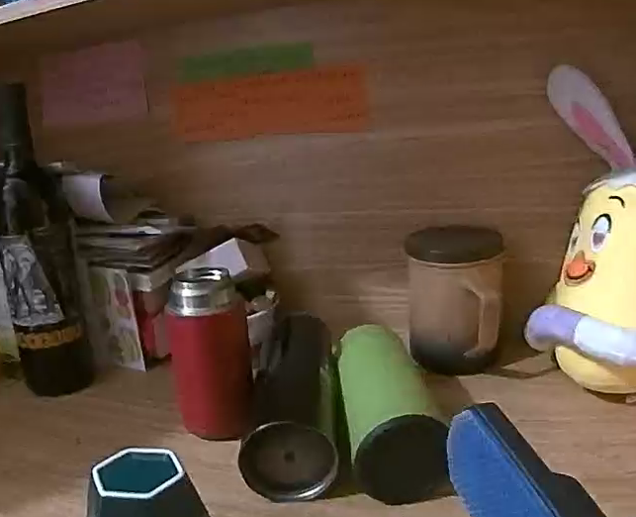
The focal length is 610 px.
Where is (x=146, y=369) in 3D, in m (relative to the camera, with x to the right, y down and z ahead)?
(-0.171, 0.114, 0.596)

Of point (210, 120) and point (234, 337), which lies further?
point (210, 120)

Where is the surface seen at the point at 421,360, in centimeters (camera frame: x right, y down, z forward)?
(9.8, 9.3, 55.9)

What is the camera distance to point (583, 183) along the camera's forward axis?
0.552 meters

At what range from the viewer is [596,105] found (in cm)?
49.7

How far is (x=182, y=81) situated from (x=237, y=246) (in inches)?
7.62

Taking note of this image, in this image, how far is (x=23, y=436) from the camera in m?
0.467

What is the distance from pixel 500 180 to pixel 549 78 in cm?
10.9

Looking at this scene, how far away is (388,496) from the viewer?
14.73 inches

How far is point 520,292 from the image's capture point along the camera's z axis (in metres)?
0.599

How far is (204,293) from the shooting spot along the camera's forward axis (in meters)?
0.440

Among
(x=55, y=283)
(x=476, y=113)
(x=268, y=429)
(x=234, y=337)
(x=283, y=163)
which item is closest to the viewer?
(x=268, y=429)

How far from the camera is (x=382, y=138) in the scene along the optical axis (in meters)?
0.593

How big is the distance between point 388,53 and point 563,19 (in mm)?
177

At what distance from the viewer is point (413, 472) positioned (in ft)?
1.218

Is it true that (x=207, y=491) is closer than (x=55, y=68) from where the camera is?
Yes

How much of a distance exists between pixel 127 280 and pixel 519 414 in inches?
14.98

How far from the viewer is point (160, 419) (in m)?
0.500

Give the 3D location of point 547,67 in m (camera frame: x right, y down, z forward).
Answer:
(0.224, -0.174, 0.531)

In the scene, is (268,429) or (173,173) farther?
(173,173)

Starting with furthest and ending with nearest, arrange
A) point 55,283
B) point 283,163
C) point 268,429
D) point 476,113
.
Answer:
1. point 283,163
2. point 476,113
3. point 55,283
4. point 268,429

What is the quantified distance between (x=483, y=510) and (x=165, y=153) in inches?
24.04

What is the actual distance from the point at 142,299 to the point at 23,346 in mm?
127
